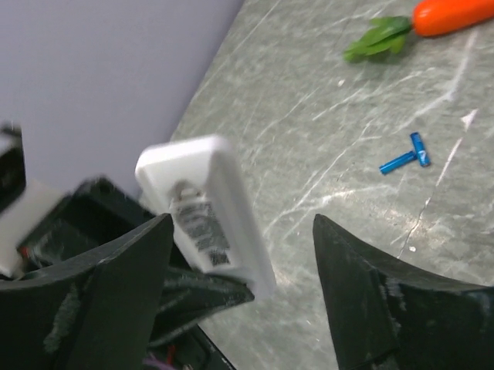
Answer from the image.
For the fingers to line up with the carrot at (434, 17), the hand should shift 22.6 cm to the right.
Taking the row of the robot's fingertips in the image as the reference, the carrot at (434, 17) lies above it.
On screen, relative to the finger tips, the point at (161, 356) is lower.
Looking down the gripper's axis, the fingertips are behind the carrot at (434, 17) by 31.1 cm.
